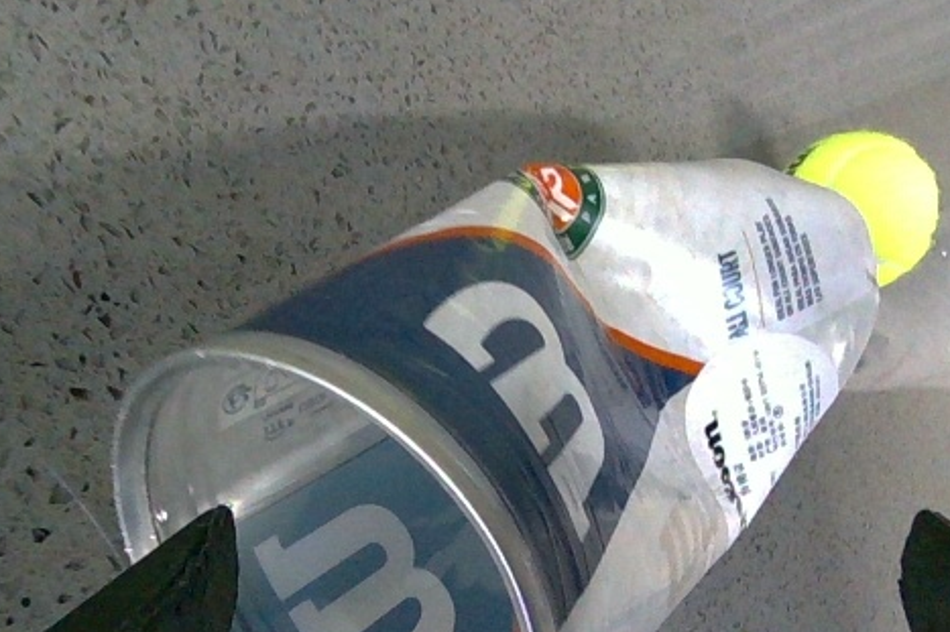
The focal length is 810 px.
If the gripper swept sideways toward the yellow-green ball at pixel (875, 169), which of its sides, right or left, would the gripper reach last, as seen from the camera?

right

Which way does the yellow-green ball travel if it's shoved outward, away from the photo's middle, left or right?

right

